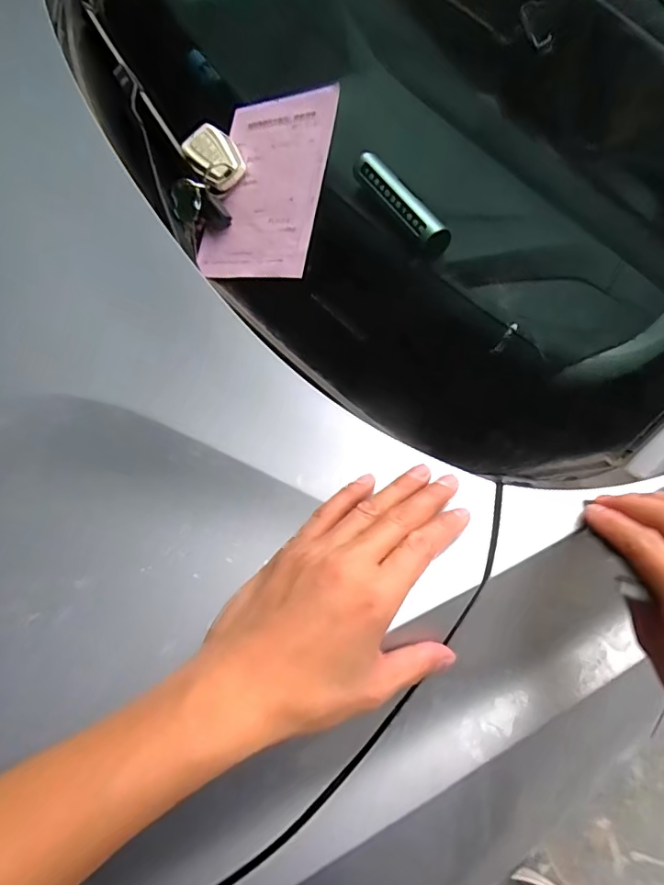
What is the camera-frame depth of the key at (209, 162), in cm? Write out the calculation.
Edge pixels: (194, 131), (236, 184)
Physical size across the line of sight ≈ 6.8 cm
Size in pixels = √((236 - 194)² + (184 - 131)²) = 68 px
Focal length ≈ 530 px
Distance = focal length × physical size / size in pixels = 530 × 6.8 / 68 = 53.0 cm
